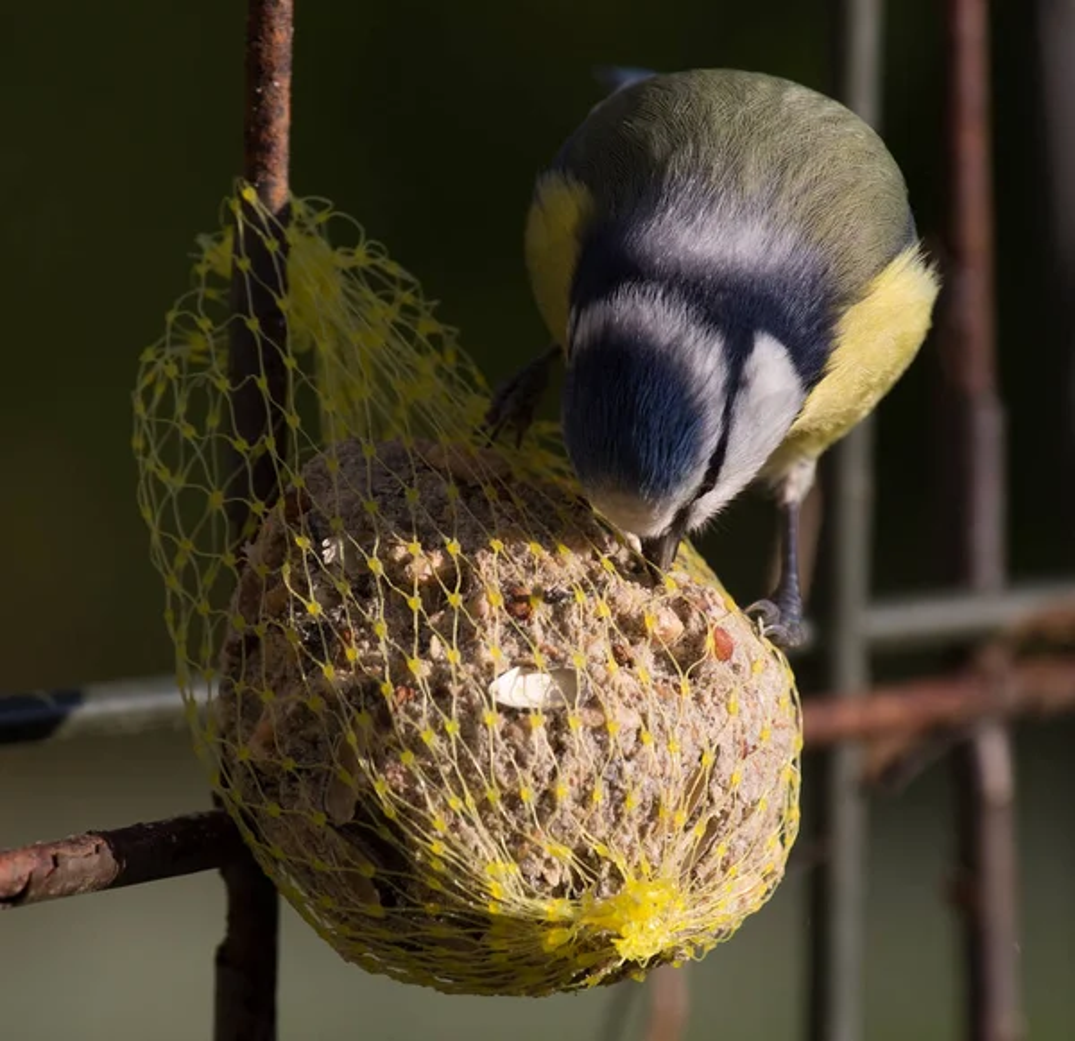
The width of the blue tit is 50 mm.
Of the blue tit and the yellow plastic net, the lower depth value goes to the yellow plastic net.
